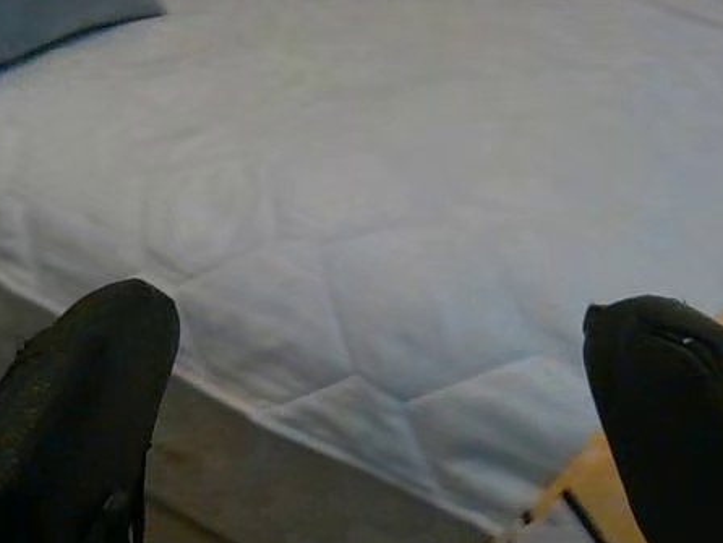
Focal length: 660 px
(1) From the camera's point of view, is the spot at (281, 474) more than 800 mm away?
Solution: no
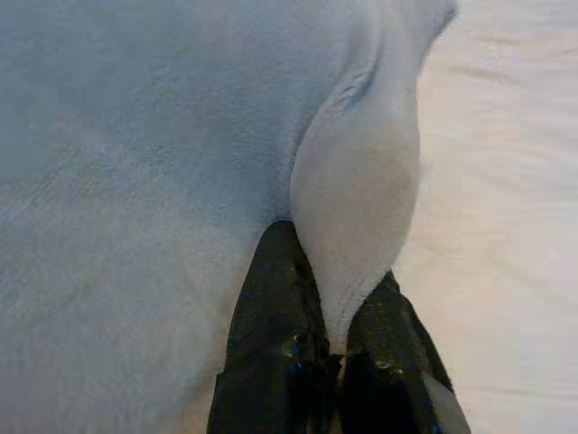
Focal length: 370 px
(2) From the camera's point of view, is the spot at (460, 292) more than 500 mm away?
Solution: no
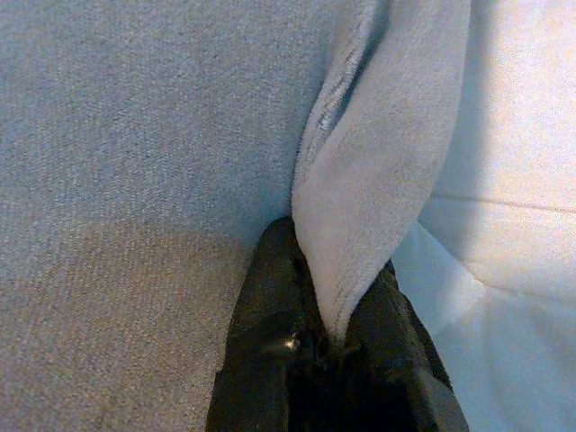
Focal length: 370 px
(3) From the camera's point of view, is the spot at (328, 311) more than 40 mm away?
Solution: yes
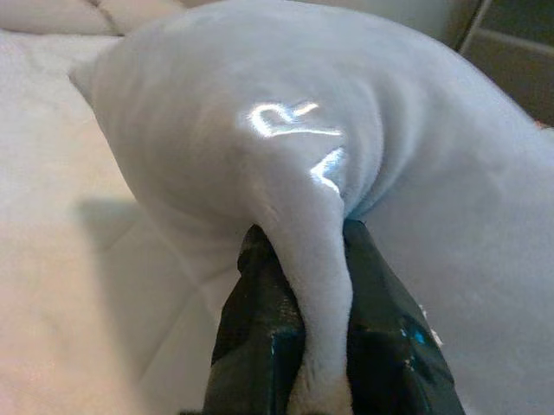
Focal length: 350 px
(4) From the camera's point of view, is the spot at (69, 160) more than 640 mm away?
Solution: no
